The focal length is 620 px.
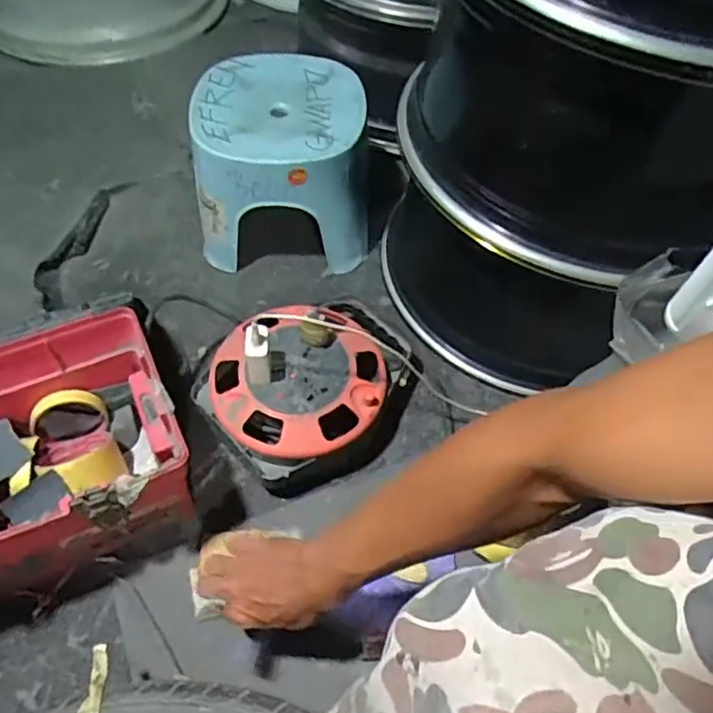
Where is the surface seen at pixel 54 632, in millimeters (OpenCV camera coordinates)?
(-311, 284, 641)

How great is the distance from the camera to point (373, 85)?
107.0 cm

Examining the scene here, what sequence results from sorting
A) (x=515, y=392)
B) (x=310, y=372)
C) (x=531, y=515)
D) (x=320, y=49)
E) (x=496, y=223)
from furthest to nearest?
1. (x=320, y=49)
2. (x=515, y=392)
3. (x=310, y=372)
4. (x=496, y=223)
5. (x=531, y=515)

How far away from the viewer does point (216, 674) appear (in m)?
0.623

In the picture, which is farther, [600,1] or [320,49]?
[320,49]

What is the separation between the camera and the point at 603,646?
0.235 meters

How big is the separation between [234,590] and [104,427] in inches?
11.49

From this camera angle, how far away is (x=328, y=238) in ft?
2.865

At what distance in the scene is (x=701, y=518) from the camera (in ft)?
0.949

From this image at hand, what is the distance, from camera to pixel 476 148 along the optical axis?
24.78 inches

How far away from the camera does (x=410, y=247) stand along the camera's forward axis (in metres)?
0.795

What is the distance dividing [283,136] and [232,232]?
14.8 cm

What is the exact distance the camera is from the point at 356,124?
31.48 inches

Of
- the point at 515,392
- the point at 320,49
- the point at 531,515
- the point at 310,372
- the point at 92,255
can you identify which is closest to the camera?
the point at 531,515

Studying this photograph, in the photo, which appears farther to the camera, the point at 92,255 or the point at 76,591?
the point at 92,255

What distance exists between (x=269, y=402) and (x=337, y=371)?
3.34 inches

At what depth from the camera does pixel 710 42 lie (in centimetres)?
42.9

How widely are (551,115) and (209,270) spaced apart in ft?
1.792

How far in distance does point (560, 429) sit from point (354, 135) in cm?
56.0

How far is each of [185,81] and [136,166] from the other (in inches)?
7.55

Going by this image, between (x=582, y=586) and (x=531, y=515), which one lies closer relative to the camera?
(x=582, y=586)

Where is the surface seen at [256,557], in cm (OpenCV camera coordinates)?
(-9.0, 18.1, 56.0)

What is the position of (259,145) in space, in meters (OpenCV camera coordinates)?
(-0.121, -0.264, 0.778)
